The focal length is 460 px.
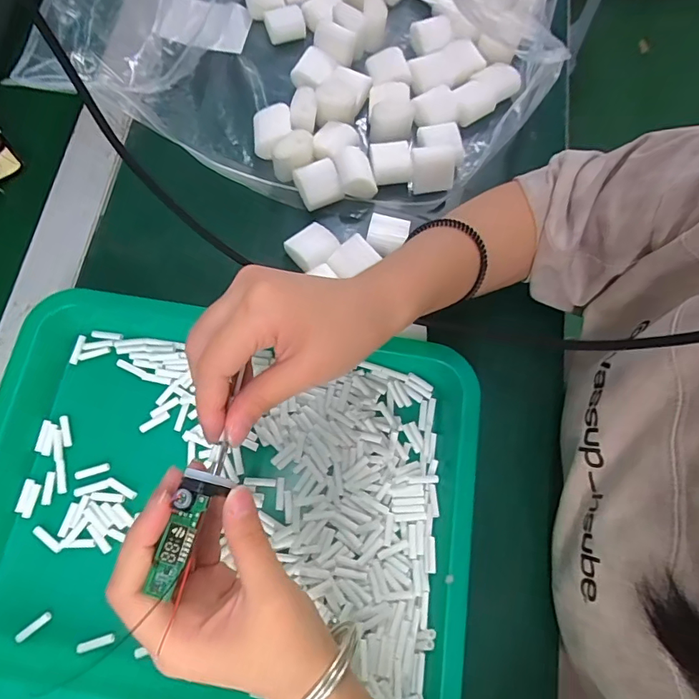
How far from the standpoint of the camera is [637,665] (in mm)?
233

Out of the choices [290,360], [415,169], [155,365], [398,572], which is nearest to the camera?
[290,360]

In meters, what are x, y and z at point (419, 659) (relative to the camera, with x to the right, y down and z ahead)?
(0.045, 0.199, 0.290)

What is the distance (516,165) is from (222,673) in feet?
1.62

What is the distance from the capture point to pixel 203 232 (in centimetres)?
30.4

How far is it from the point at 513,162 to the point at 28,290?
17.95 inches

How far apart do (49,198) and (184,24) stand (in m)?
0.21

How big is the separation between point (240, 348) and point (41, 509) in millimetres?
227

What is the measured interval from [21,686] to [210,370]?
0.24 m

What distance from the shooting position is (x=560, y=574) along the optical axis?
0.29 meters

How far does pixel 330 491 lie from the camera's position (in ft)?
1.05

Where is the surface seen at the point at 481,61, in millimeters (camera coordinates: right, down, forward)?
(122, -269, 443)

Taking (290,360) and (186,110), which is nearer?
(290,360)

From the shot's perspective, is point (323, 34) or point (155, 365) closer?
point (155, 365)

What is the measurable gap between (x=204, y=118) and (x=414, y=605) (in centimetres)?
43.4

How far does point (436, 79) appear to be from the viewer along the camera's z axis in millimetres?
441

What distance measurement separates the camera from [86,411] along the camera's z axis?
334 millimetres

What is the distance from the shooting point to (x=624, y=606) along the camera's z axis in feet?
0.80

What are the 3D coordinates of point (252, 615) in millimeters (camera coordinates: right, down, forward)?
(-42, 114, 191)

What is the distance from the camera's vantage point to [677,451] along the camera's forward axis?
23.7 centimetres

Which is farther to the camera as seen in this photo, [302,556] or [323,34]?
[323,34]

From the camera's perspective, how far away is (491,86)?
1.448 feet

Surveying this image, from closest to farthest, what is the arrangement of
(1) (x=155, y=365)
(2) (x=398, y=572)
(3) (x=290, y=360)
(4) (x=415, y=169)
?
1. (3) (x=290, y=360)
2. (2) (x=398, y=572)
3. (1) (x=155, y=365)
4. (4) (x=415, y=169)
